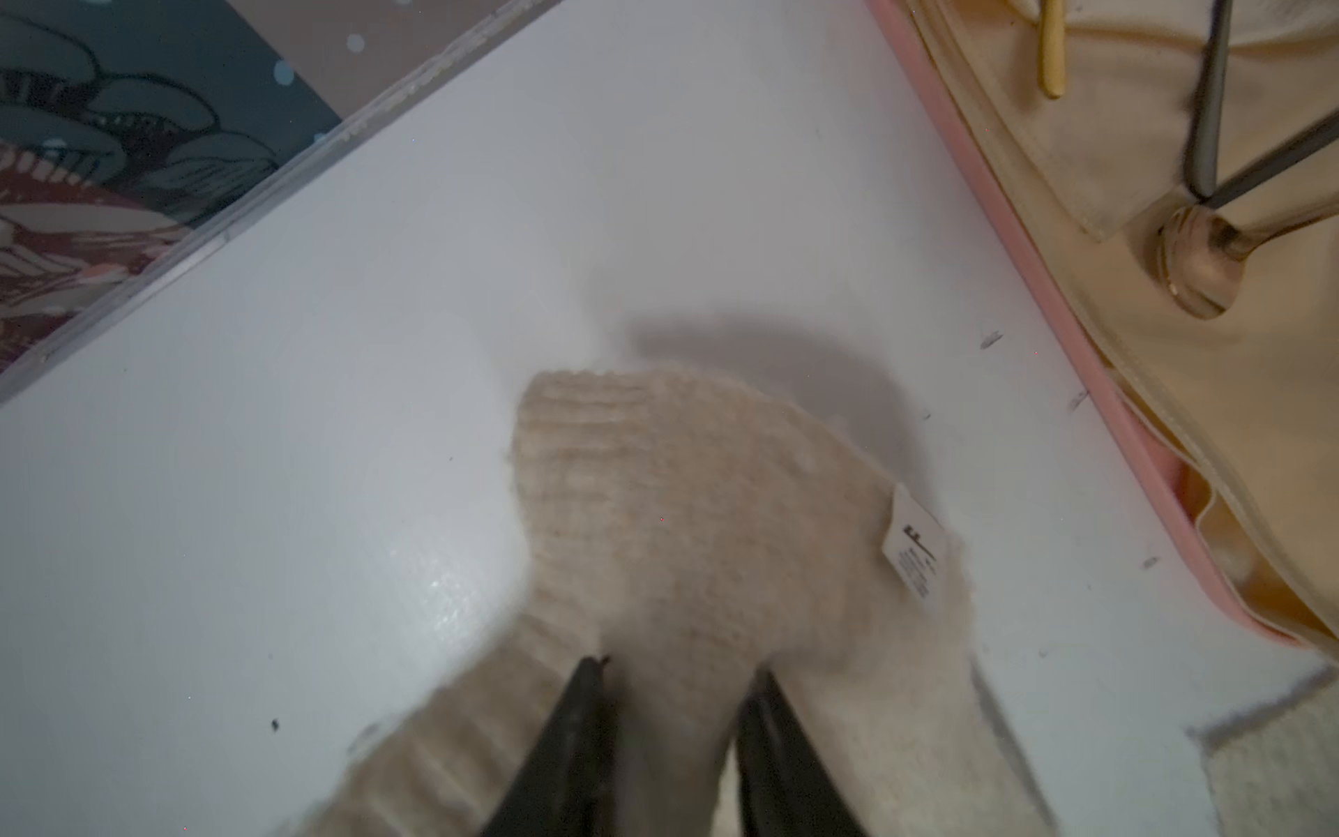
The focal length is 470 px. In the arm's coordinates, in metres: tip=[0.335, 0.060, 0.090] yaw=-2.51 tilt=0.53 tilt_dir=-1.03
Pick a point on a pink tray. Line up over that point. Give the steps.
Pink tray: at (1155, 466)
Going straight down, the gripper lands at: (655, 567)
Error right in the picture ~ 0.178 m
Error up in the picture ~ 0.036 m
Picture right, in the arm's axes = (cos(yaw), sin(yaw)) = (cos(-2.51), sin(-2.51)) = (-0.807, -0.590)
Picture up, in the arm's axes = (-sin(yaw), cos(yaw)) = (0.590, -0.807)
Move = error right * picture right + error up * picture up = 0.178 * (-0.807, -0.590) + 0.036 * (0.590, -0.807) = (-0.122, -0.134) m
Goal = tip + move = (0.335, 0.060) + (-0.122, -0.134) = (0.213, -0.074) m
Length of the move = sqrt((-0.122)**2 + (-0.134)**2) = 0.181 m
Lined up before moving (within 0.02 m)? 0.181 >= 0.02, so no
